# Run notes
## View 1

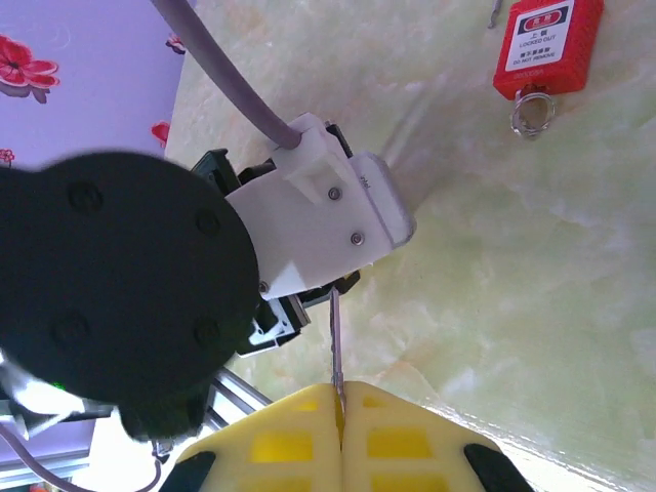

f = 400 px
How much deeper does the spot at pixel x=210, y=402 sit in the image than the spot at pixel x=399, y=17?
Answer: ~12.0 centimetres
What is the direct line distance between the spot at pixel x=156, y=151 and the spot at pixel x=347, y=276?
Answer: ~66.6 centimetres
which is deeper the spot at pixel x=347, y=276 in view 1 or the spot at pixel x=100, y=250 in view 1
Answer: The spot at pixel x=347, y=276 in view 1
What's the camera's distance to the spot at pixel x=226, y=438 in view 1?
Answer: ~6.8 centimetres
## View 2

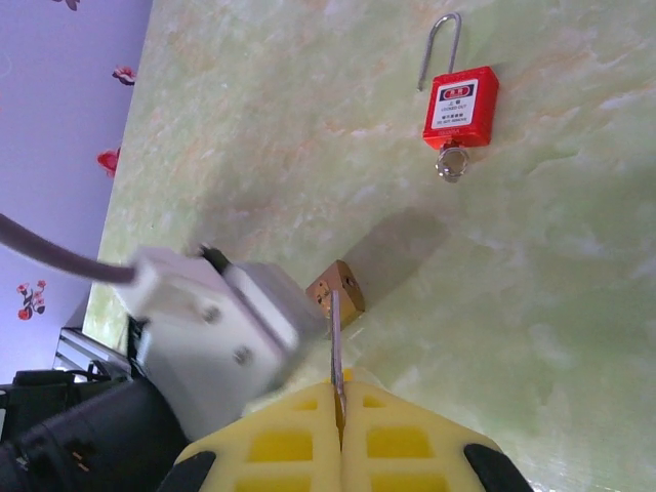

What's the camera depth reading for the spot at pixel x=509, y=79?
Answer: ~25.4 centimetres
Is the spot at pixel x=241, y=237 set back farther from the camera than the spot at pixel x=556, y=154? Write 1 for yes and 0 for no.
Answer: 1
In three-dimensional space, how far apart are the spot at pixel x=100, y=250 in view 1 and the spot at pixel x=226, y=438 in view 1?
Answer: ~4.4 centimetres
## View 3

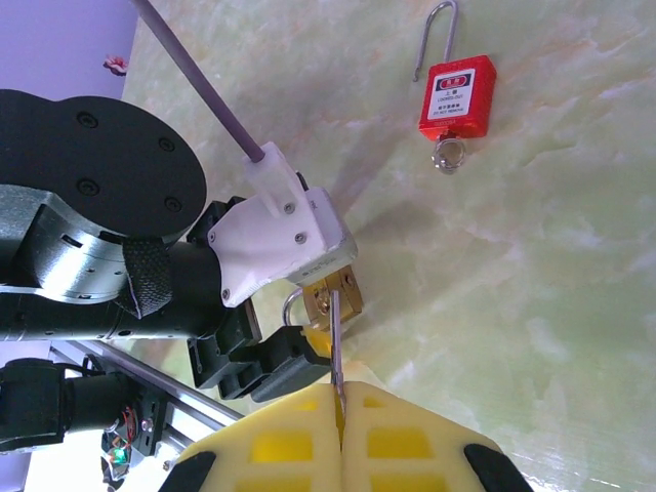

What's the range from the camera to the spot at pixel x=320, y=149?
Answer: ~34.5 centimetres
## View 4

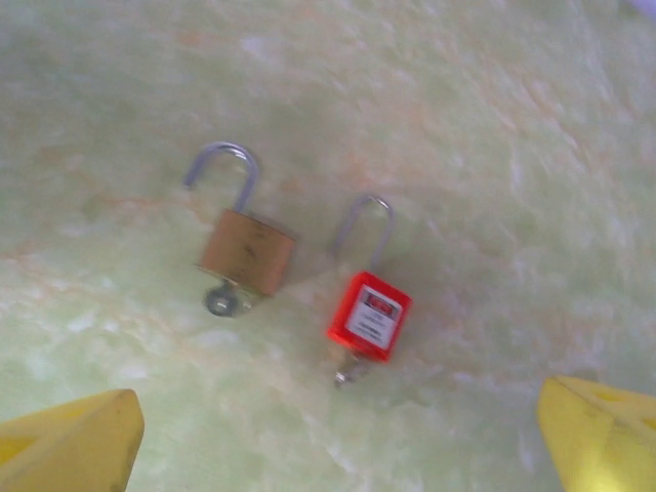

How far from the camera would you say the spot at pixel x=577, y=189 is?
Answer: ~35.2 centimetres
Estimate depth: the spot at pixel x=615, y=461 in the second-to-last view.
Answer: ~18.4 centimetres
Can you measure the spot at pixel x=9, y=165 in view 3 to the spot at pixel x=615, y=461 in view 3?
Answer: ~26.4 centimetres
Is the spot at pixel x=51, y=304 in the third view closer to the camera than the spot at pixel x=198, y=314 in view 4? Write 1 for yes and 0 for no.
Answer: 1
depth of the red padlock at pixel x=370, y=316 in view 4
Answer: ~24.5 centimetres
